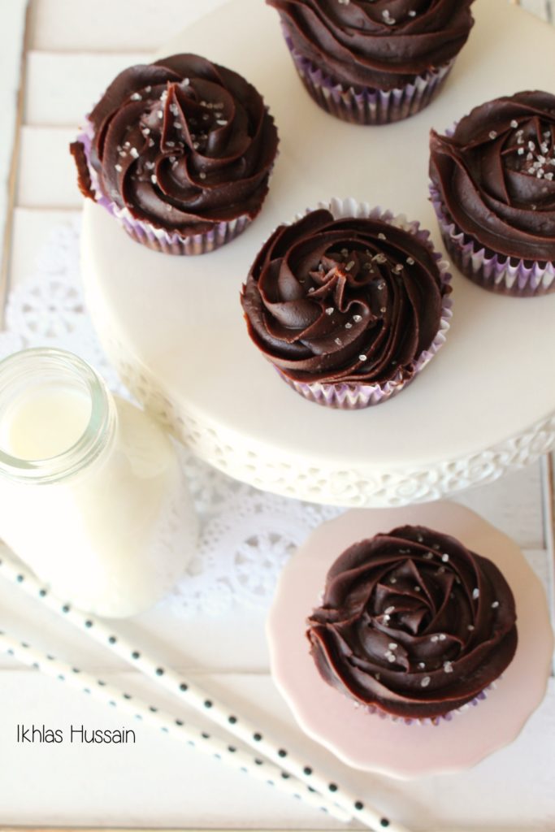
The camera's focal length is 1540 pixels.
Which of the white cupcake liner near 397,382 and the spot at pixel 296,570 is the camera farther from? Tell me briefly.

That would be the spot at pixel 296,570.

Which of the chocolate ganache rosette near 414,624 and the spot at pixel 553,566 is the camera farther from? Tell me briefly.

That would be the spot at pixel 553,566.

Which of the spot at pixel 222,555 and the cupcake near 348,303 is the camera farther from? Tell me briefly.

That would be the spot at pixel 222,555.

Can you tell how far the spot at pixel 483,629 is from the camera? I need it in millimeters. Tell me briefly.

About 531 mm.

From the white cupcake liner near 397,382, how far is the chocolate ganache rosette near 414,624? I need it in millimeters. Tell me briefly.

I get 86 mm.

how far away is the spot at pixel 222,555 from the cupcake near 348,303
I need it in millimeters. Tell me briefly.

roughly 152 mm

